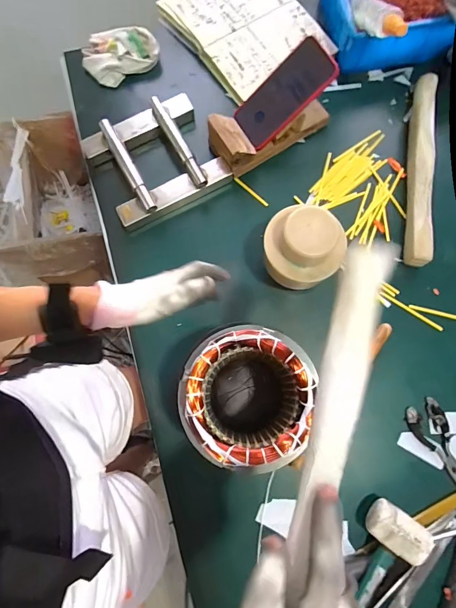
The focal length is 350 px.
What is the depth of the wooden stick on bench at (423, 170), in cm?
57.6
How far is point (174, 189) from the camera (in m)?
0.564
